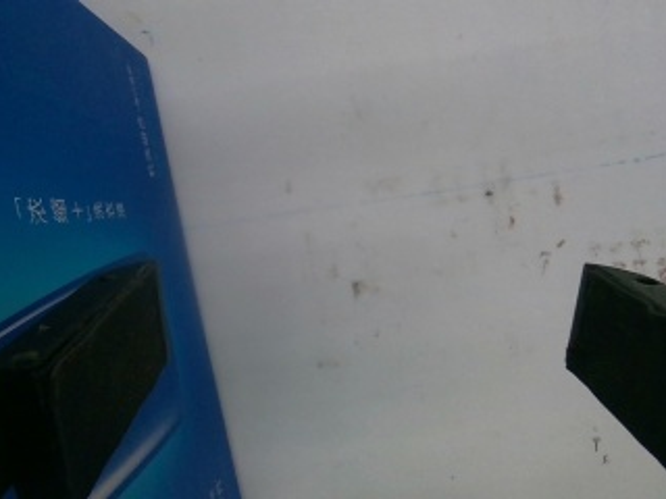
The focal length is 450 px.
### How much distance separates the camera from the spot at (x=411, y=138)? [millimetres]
212 millimetres

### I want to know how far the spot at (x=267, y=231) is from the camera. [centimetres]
21.7 centimetres

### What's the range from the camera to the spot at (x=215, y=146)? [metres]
0.212 metres

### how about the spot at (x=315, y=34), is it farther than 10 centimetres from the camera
Yes

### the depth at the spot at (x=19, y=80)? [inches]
4.3 inches

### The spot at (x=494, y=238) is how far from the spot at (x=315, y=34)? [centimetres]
12.7 centimetres

